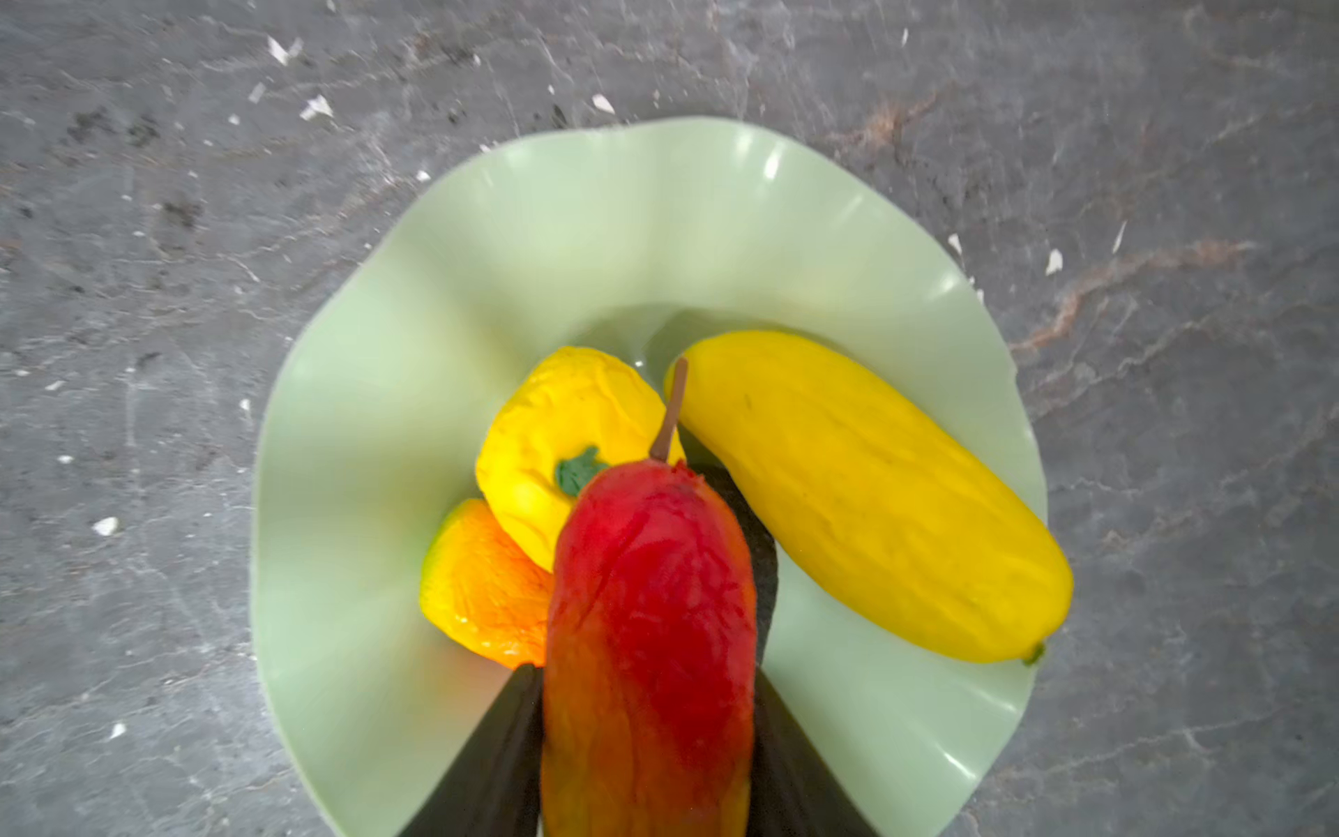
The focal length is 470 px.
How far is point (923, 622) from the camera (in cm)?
11.6
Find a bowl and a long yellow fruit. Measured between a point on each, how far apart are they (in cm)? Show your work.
Bowl: at (634, 239), depth ≈ 14.9 cm
Long yellow fruit: at (886, 510), depth ≈ 11.8 cm
Difference in the image plane ≈ 9.8 cm
Depth difference = 14.9 − 11.8 = 3.1 cm
Total distance = √(difference in the image plane² + depth difference²) = √(9.8² + 3.1²) = 10.3 cm
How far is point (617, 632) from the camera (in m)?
0.07
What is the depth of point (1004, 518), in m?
0.12
